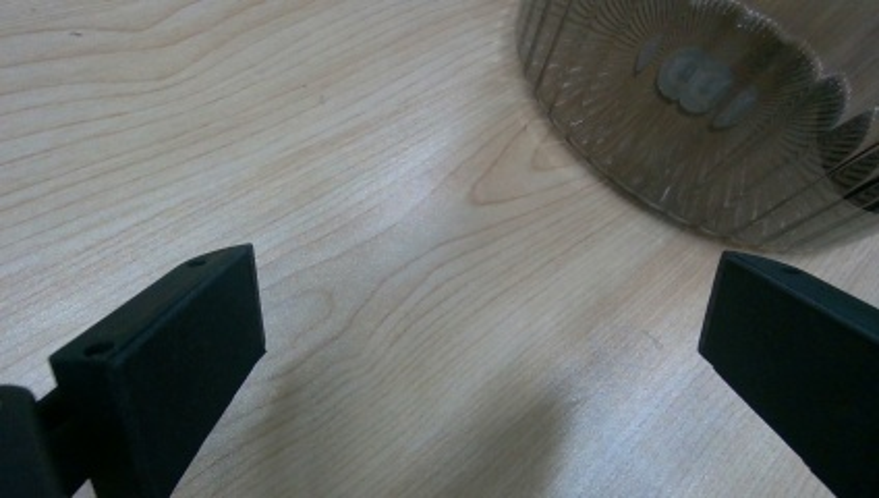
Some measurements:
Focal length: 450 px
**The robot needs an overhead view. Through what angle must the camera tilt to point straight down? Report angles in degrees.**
about 31 degrees

